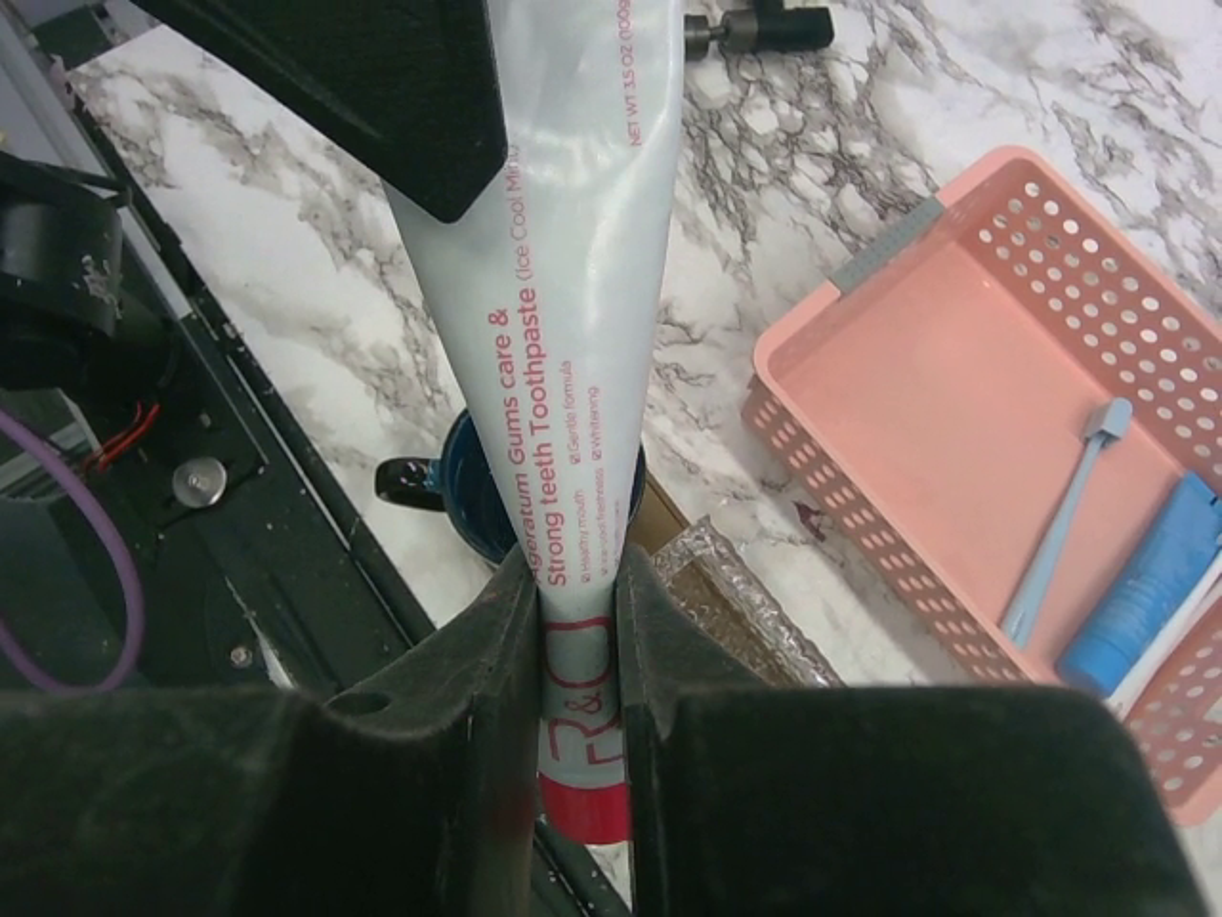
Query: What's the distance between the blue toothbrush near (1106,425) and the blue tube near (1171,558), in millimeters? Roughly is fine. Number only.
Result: 82
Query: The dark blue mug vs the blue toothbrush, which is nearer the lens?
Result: dark blue mug
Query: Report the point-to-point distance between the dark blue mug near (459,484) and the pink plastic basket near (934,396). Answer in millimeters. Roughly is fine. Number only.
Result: 297
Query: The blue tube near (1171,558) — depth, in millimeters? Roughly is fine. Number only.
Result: 417
